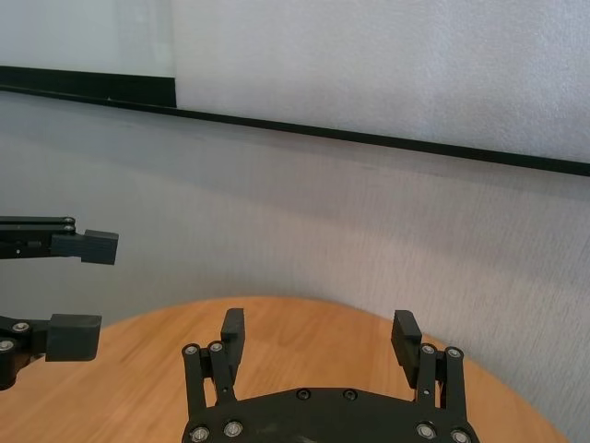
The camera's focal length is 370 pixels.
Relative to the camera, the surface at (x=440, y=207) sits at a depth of 0.424 m.
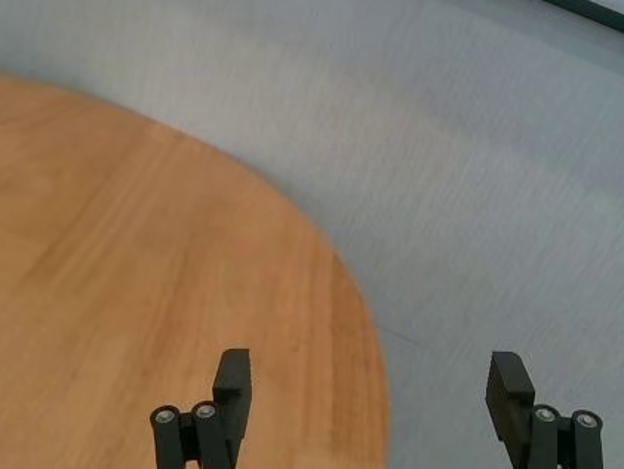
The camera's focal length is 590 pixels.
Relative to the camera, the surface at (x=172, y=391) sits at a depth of 0.324 m.
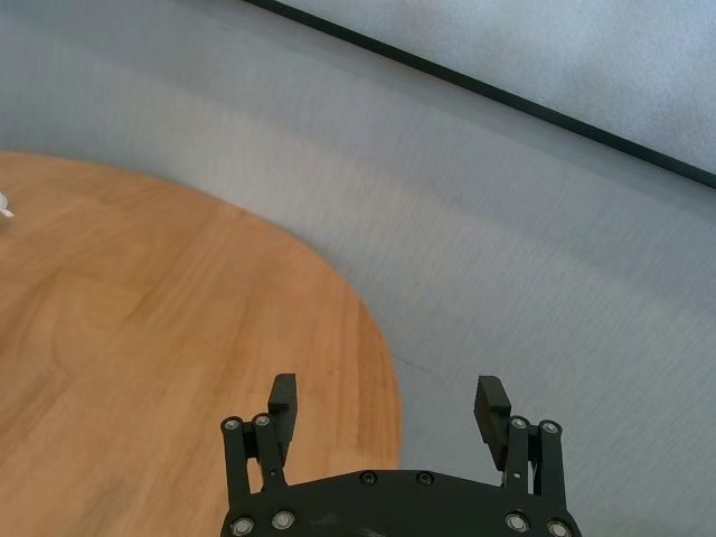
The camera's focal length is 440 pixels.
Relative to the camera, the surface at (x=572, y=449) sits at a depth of 0.615 m.
